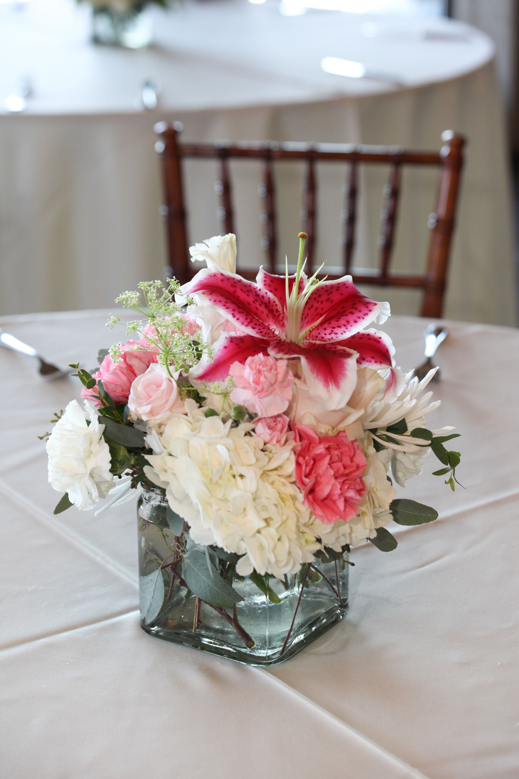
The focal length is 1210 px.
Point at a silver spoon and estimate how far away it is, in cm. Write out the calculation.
Pixel: (430, 350)
Edges: (420, 381), (437, 326)
Span in the image = √((437 − 420)² + (381 − 326)²) = 58 px
True span ≈ 6.3 cm
Distance from the camera = focal length × true span ÷ span in the image = 1210 × 6.3 ÷ 58 = 131.4 cm
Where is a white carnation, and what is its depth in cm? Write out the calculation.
Pixel: (79, 456)
Edges: (72, 400), (86, 508)
Span in the image = √((86 − 72)² + (508 − 400)²) = 109 px
True span ≈ 6.8 cm
Distance from the camera = focal length × true span ÷ span in the image = 1210 × 6.8 ÷ 109 = 75.5 cm
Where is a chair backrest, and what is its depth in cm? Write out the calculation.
Pixel: (309, 195)
Edges: (164, 178), (453, 223)
Span in the image = √((453 − 164)² + (223 − 178)²) = 292 px
True span ≈ 39.6 cm
Distance from the camera = focal length × true span ÷ span in the image = 1210 × 39.6 ÷ 292 = 164.1 cm
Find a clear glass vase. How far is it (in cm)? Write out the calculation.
Pixel: (249, 614)
Edges: (138, 570), (328, 628)
Span in the image = √((328 − 138)² + (628 − 570)²) = 199 px
True span ≈ 13.2 cm
Distance from the camera = focal length × true span ÷ span in the image = 1210 × 13.2 ÷ 199 = 80.3 cm
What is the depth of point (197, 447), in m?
0.727
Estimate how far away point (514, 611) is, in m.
0.867
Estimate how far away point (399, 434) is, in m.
0.784
